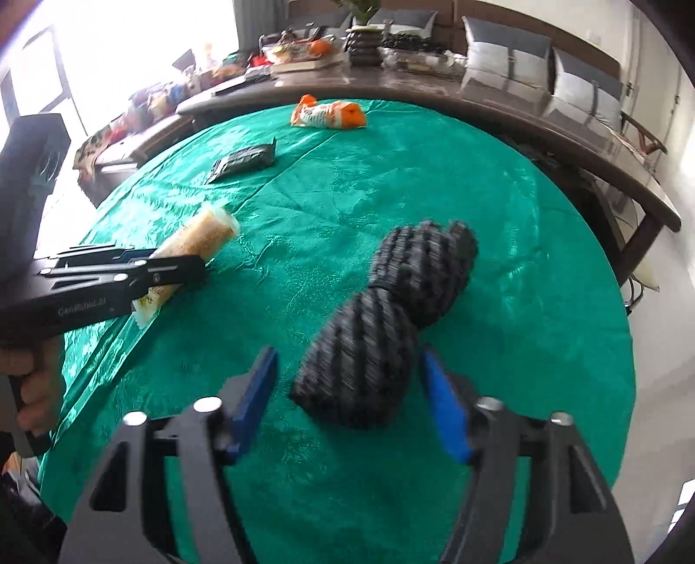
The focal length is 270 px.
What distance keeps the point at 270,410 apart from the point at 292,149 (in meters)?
0.28

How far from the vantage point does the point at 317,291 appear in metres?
0.16

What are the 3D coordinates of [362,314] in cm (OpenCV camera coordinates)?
(0.6, 1.1, 10.4)

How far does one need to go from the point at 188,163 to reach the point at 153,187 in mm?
60

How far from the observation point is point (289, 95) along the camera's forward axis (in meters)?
0.43

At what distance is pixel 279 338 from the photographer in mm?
144

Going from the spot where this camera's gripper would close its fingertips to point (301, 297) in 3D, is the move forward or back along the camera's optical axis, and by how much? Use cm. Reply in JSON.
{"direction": "forward", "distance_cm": 3.0}

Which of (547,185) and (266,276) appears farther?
(547,185)

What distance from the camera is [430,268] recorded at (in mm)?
113

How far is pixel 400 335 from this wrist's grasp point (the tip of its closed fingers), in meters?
0.04

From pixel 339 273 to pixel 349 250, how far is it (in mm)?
21

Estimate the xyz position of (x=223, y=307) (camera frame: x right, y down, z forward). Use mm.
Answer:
(-78, 13, 157)

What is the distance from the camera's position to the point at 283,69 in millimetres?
555

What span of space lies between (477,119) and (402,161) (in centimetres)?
22.4

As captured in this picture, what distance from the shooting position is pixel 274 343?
142 mm

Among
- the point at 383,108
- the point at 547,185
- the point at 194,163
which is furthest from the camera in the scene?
the point at 383,108

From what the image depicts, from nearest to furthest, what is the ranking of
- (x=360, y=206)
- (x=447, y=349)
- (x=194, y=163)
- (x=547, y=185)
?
(x=447, y=349) → (x=360, y=206) → (x=547, y=185) → (x=194, y=163)

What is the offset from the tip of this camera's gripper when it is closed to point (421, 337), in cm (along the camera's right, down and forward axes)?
(4.0, -0.9, 1.1)

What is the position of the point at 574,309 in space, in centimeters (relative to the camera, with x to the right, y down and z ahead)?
(16.6, 1.6, 14.1)

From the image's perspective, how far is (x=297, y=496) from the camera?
0.309 feet

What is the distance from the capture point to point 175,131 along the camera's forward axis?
0.66 metres

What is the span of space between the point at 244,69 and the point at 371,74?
1132 millimetres

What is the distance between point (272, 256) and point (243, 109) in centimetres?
52.1

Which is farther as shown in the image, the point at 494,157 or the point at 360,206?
the point at 494,157

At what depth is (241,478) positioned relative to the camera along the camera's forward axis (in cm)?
9.8

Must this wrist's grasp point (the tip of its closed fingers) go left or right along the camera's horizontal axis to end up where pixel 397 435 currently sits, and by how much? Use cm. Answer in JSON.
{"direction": "right", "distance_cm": 2.3}

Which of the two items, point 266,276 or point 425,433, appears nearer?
point 425,433
